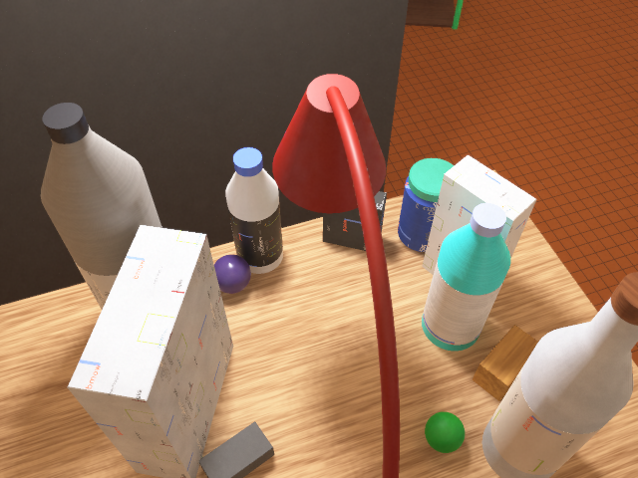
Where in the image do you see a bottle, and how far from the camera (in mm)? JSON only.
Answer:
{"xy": [254, 212], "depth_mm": 658}

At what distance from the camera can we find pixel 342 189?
0.498 m

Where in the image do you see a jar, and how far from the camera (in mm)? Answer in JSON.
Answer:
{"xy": [421, 201], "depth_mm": 698}

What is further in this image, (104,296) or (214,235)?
(214,235)

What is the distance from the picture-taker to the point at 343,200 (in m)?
0.505

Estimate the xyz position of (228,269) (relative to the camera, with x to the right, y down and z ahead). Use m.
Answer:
(-0.104, 0.035, 0.702)

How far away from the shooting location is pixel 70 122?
18.18 inches

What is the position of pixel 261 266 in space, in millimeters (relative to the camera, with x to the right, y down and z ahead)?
(-70, 33, 740)

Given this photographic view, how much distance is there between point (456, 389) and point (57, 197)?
0.445 metres

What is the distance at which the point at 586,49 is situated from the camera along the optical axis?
6.898ft

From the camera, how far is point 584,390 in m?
0.442

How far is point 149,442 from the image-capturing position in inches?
20.30

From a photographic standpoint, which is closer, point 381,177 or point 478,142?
point 381,177

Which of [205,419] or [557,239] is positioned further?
[557,239]

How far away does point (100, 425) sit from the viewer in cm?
50.1

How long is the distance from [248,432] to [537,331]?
13.72 inches

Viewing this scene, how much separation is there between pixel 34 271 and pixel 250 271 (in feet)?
2.190

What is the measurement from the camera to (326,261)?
2.505 feet

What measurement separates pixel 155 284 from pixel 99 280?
0.359ft
